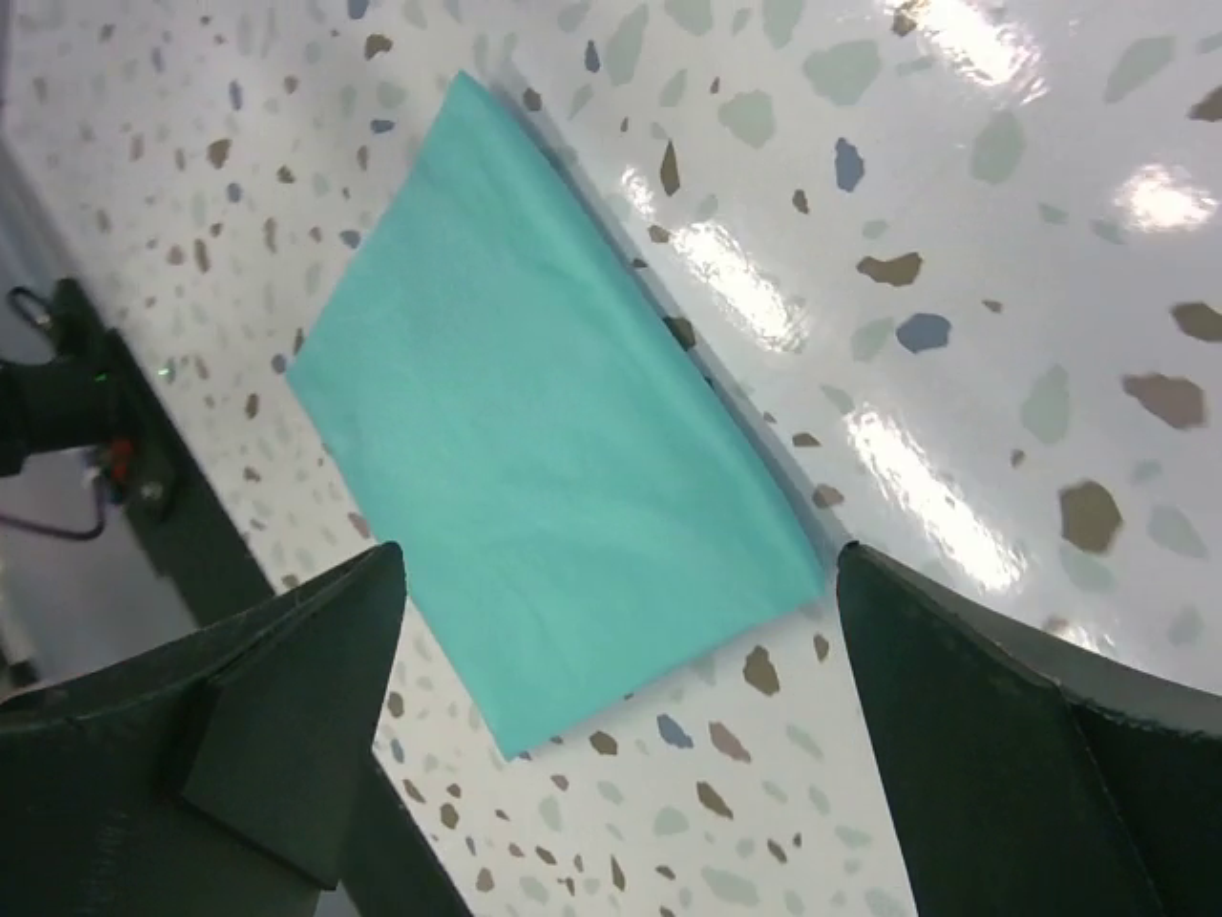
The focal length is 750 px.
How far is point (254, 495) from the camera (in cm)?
48.5
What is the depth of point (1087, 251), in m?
0.200
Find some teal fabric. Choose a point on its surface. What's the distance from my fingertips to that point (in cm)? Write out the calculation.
Where the fingertips would meet: pixel (619, 560), depth ≈ 14.9 cm
Teal fabric: pixel (520, 428), depth ≈ 32.7 cm
Ahead = object depth - fingertip depth = 32.7 - 14.9 = 17.8 cm
Right of the fingertips ≈ -4.5 cm
Down from the fingertips ≈ -3.6 cm
Straight-line distance = √(ahead² + right² + down²) = √(17.8² + (-4.5)² + (-3.6)²) = 18.7 cm
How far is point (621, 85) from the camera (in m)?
0.271
